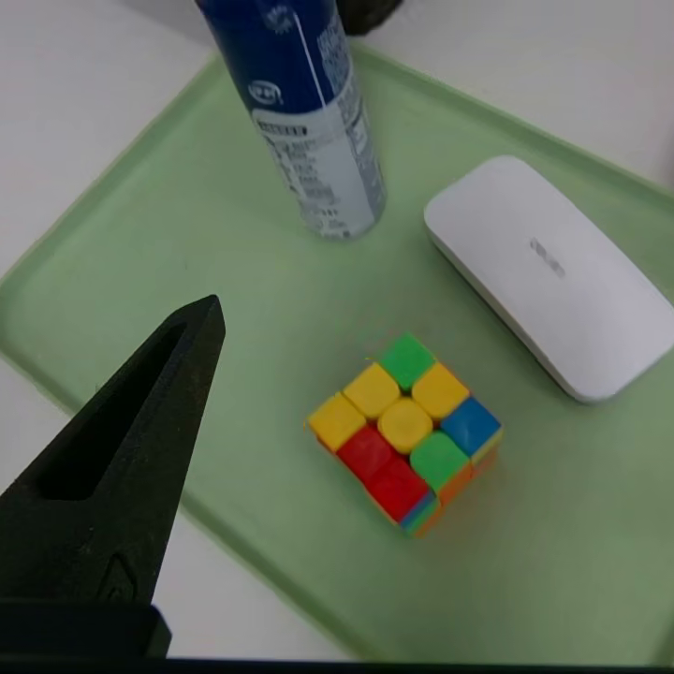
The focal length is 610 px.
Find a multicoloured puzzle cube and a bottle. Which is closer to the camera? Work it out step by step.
Multicoloured puzzle cube: pixel (405, 427), depth ≈ 23.6 cm
Bottle: pixel (280, 36), depth ≈ 20.7 cm
Comparison: 20.7 < 23.6
Closer to the camera: bottle
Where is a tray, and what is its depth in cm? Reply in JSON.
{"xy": [564, 572], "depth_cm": 26.2}
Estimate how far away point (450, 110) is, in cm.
35.8
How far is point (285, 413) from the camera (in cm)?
30.2
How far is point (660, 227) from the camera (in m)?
0.315
